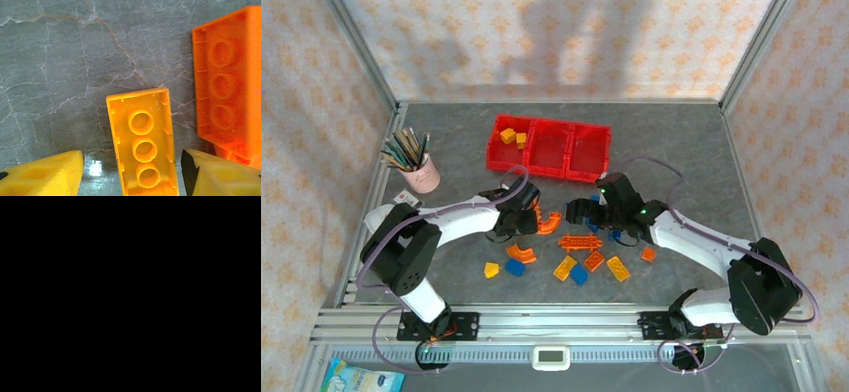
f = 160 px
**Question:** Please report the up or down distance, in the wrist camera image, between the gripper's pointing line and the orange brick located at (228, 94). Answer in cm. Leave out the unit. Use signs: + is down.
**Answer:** -3.8

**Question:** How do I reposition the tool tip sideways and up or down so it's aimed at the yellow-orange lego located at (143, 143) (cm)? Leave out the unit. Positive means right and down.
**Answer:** (0.7, -0.9)

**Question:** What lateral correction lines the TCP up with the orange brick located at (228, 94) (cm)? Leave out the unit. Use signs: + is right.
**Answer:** 5.1

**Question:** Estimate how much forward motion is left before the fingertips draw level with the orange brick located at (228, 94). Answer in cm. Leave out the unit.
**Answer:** 0.7

